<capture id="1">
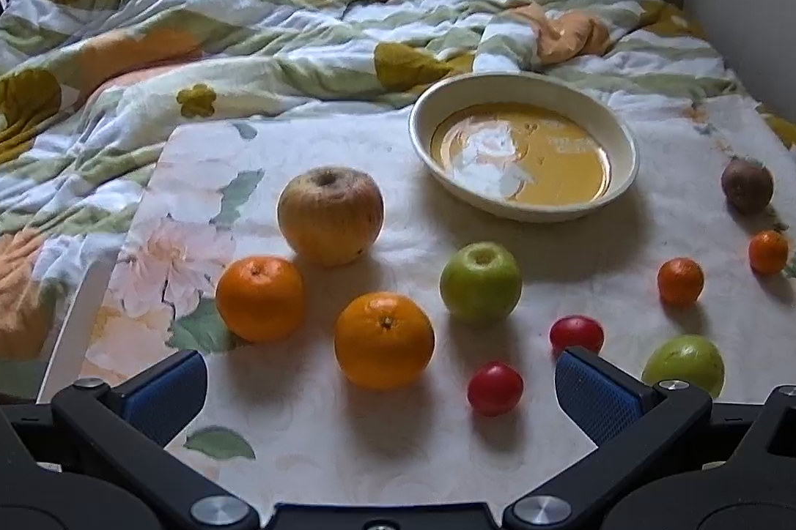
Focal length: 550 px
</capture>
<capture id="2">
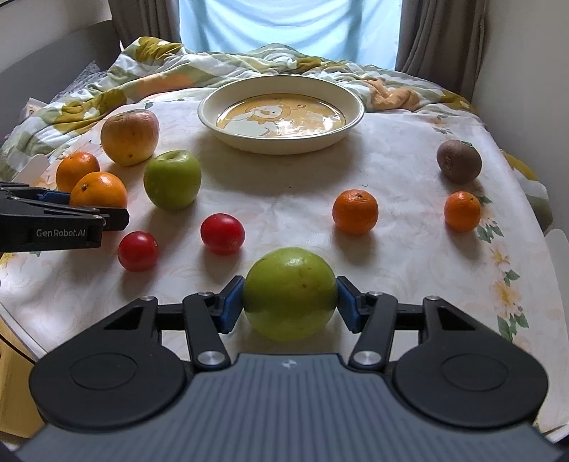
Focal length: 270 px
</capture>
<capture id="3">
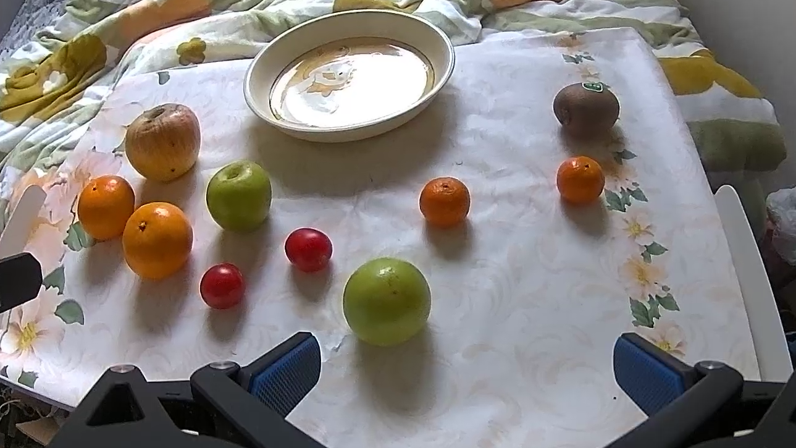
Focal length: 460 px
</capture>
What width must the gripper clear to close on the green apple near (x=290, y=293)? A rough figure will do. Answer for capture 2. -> 4 cm.
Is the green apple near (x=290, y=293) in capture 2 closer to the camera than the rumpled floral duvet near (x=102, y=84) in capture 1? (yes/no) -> Yes.
